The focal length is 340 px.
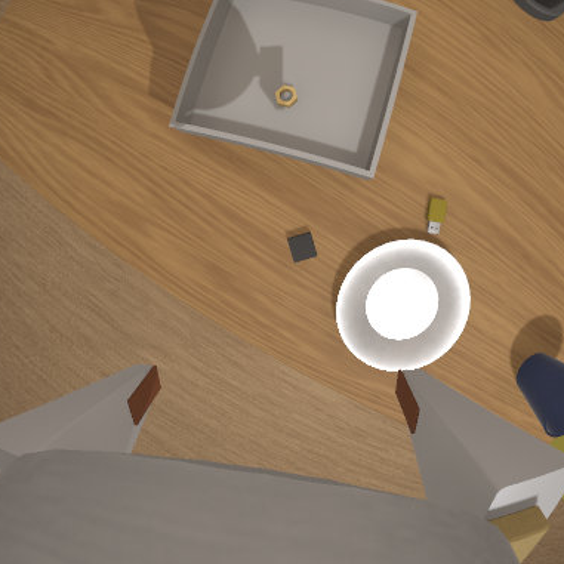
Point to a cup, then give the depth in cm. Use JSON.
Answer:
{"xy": [545, 388], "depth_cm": 28.2}

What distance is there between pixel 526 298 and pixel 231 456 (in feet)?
4.92

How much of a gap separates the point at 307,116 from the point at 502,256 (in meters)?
0.26

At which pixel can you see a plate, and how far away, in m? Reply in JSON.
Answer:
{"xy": [403, 305], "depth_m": 0.338}

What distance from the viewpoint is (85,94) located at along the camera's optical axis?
0.32 metres

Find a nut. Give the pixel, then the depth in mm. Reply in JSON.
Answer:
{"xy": [286, 89], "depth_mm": 289}

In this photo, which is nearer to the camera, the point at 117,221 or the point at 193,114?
the point at 193,114

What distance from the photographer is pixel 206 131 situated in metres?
0.28

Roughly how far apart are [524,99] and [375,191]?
0.687ft

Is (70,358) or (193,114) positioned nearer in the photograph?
(193,114)

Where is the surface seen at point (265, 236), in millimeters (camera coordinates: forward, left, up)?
(339, 16, 45)

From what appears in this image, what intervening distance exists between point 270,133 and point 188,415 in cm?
141.2

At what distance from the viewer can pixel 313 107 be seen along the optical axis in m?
0.30

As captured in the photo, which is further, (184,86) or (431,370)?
(431,370)

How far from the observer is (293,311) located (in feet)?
1.17

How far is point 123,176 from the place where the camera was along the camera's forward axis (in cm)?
33.9

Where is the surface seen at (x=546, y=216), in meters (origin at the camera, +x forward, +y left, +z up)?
(0.299, -0.297, 0.067)

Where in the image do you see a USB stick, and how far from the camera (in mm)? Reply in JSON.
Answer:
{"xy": [435, 215], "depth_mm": 307}

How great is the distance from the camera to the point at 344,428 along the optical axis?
1.37 meters

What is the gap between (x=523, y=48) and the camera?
0.825 ft

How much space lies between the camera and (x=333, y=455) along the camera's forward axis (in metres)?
1.42

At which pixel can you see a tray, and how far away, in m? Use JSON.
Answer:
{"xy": [305, 56], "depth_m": 0.286}

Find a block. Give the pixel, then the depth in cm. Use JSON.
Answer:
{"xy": [302, 247], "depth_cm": 32.6}
